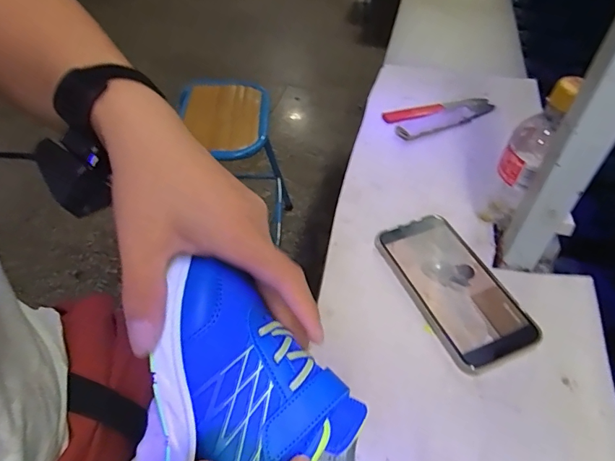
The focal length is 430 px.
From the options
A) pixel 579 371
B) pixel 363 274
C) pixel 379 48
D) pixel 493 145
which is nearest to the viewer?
pixel 579 371

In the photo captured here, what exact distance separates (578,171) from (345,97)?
1.809 meters

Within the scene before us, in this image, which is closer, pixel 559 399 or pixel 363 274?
pixel 559 399

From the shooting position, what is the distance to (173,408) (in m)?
0.236

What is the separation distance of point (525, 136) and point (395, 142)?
19.8 cm

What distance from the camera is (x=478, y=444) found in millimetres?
313

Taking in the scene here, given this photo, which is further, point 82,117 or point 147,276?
point 82,117

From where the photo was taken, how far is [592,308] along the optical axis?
0.373m

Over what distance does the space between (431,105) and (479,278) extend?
1.022 ft

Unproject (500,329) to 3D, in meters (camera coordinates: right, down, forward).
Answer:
(0.165, 0.085, 0.364)

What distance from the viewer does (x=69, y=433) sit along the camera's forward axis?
1.250 feet

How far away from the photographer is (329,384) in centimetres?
26.1

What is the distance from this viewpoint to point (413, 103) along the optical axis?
24.51 inches

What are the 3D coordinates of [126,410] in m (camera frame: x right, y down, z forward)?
(-0.173, 0.172, 0.411)

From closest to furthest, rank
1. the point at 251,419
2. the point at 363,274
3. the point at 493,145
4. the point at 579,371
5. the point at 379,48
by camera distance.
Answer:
the point at 251,419 < the point at 579,371 < the point at 363,274 < the point at 493,145 < the point at 379,48

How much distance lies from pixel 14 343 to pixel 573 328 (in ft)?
1.494

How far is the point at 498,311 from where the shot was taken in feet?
1.233

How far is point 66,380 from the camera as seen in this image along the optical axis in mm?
409

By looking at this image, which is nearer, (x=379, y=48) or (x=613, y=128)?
(x=613, y=128)

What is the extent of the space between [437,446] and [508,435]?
5.6 centimetres

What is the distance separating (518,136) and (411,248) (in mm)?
144

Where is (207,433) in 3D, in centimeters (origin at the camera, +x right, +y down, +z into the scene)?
(-5.4, 11.0, 23.2)

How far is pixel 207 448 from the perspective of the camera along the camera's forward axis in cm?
23.0
